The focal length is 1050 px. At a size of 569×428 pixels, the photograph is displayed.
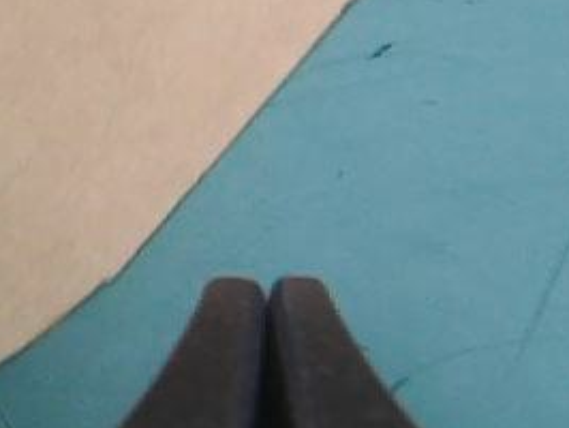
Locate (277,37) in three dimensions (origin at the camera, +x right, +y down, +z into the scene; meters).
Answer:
(-0.002, -0.043, 0.254)

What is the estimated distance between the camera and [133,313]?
24.4 cm

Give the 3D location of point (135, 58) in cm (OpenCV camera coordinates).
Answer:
(-3.6, -3.7, 25.2)

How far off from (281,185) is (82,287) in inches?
2.02

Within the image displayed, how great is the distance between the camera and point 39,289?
243 mm

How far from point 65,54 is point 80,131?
0.065 ft

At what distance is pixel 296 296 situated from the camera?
11.4cm

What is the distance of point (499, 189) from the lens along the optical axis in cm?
25.0

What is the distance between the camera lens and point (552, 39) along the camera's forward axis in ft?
0.84

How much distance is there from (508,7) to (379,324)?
3.26 inches

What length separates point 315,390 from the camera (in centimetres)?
9.5

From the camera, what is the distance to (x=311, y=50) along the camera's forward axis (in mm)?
255

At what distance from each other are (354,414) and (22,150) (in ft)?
0.57

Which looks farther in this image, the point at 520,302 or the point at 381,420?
the point at 520,302

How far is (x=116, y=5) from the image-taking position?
254mm

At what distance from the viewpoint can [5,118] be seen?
0.25 meters

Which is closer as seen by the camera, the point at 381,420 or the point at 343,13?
the point at 381,420

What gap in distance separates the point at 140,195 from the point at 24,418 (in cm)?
5.5

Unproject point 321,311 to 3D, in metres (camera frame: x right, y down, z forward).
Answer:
(0.004, 0.010, 0.111)

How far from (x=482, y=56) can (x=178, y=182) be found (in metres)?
0.08
